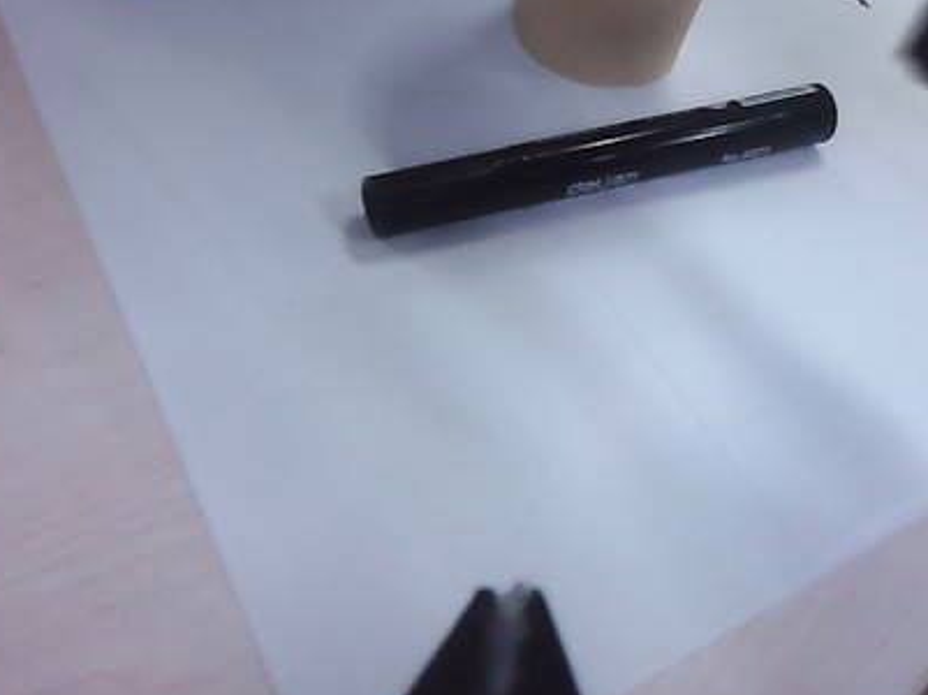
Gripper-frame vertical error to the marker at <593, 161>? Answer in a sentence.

You'd move 1.6 inches down.

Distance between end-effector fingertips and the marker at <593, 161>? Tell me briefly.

Close to 7.1 inches.

